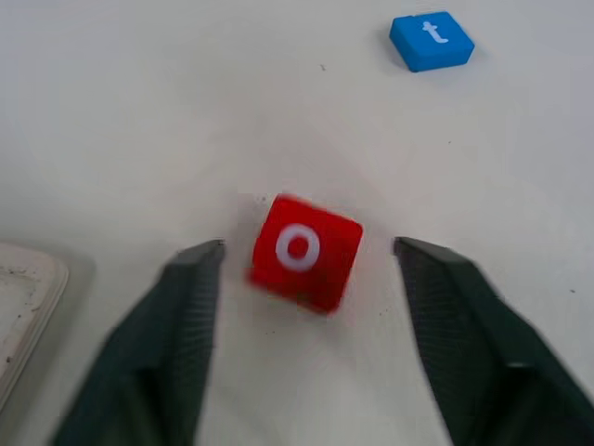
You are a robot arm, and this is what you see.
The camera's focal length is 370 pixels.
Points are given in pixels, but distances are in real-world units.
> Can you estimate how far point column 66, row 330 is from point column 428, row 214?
Approx. 133 mm
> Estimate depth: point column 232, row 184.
Approx. 150 mm
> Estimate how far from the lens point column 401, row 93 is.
Approx. 177 mm
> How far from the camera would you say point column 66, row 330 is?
Approx. 117 mm
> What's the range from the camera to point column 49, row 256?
Approx. 127 mm
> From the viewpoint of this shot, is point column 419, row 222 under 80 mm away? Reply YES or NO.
NO
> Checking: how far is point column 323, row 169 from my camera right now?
Approx. 153 mm
